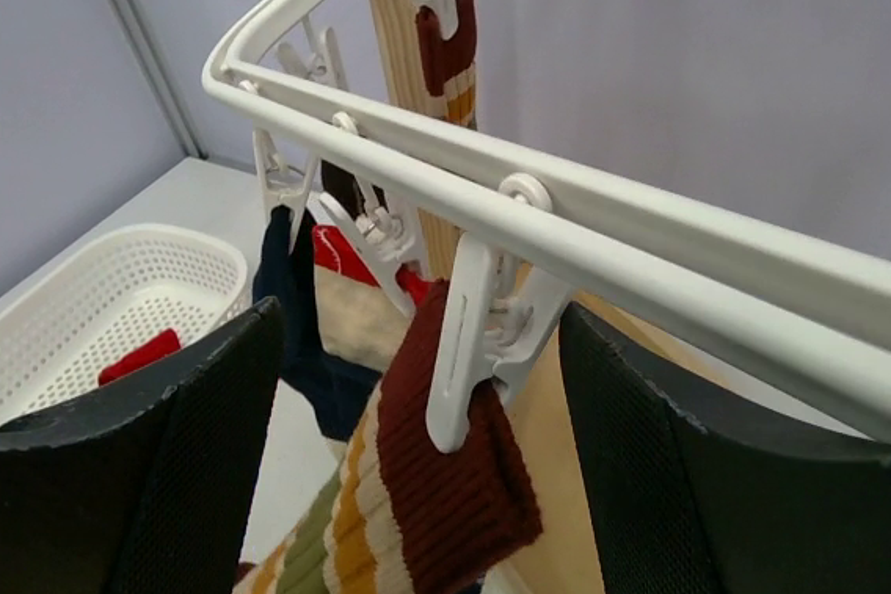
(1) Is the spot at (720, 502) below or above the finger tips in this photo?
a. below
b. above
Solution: a
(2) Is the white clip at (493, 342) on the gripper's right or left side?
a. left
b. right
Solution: b
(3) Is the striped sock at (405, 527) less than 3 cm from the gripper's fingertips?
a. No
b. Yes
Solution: a
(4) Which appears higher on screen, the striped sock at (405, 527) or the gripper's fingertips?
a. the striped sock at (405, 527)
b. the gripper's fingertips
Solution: b
